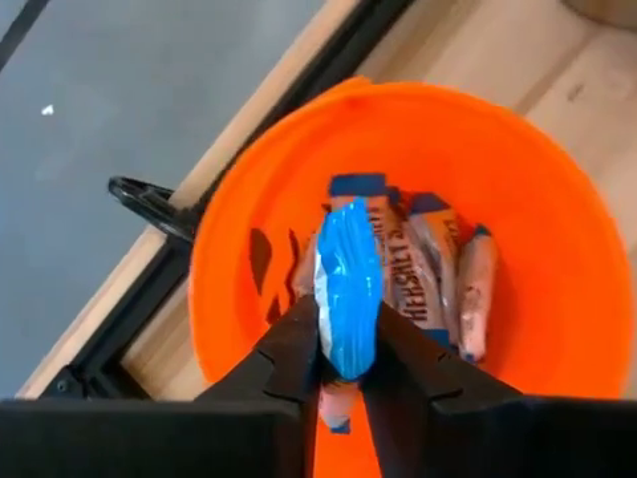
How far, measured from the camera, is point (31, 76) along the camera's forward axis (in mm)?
1356

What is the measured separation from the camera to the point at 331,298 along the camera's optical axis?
7.9 cm

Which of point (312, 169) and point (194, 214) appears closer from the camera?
point (312, 169)

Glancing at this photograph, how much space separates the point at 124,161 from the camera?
1.27 meters

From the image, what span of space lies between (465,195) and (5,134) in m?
1.64

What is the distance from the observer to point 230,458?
1.39 inches

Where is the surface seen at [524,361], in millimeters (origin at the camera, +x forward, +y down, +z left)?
(178, 51, -85)

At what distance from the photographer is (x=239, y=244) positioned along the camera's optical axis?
0.600 ft

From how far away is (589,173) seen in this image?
0.24 meters

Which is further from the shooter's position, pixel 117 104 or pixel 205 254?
pixel 117 104

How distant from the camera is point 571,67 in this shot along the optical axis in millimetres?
242

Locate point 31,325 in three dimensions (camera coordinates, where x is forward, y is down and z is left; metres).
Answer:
(1.319, 0.277, 0.914)

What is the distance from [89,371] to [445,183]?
0.25 metres

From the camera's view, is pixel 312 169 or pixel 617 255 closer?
pixel 617 255

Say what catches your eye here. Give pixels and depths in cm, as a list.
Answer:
- blue-wrapped candy (351,295): 7.9 cm

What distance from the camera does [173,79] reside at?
1.24 m

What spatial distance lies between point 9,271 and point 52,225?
221mm

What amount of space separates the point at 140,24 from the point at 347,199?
135.8 cm
